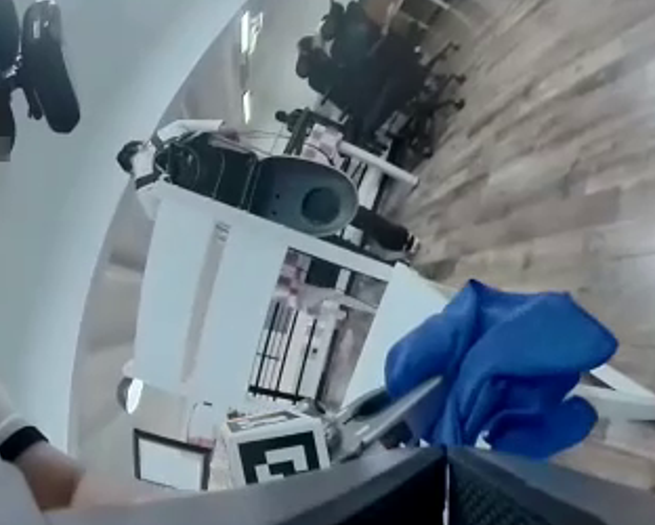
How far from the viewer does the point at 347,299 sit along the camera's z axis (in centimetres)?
181.5

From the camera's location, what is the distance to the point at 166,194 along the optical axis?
1.761 ft

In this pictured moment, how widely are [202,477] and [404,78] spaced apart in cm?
263.5

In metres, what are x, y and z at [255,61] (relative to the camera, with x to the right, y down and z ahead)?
(-1.359, -3.223, 5.085)

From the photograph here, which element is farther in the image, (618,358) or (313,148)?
(313,148)

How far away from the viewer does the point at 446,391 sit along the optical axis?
9.79 inches

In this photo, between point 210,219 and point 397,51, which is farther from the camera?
point 397,51

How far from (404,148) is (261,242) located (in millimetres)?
2519

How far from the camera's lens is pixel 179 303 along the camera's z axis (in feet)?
1.869

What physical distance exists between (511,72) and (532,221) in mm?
999

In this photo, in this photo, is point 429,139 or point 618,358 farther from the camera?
point 429,139

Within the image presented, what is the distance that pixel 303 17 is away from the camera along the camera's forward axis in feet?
15.591

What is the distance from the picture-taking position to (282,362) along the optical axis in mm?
2909

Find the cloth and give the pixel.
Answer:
[511, 362]

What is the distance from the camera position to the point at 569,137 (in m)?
0.732

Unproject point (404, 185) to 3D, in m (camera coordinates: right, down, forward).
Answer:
(0.543, -0.579, 2.312)

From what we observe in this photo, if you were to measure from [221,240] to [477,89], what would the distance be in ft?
5.802

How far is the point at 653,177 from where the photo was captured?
42.3 centimetres
